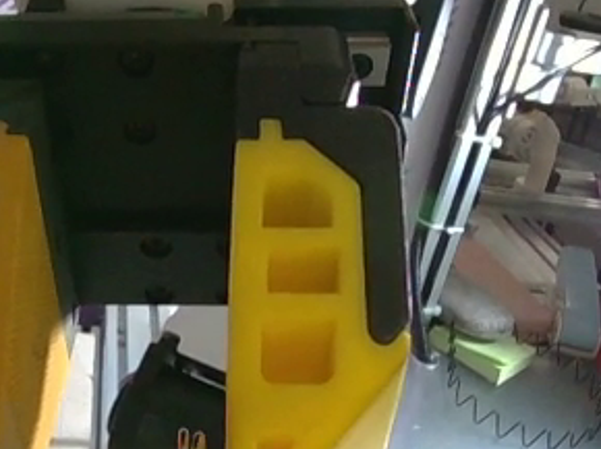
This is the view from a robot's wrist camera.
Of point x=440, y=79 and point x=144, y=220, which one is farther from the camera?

point x=440, y=79

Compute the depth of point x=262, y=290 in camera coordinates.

118 mm

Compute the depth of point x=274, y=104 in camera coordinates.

134 mm

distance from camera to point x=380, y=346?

116 mm

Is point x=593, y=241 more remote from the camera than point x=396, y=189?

yes

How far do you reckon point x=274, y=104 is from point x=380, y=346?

43 mm

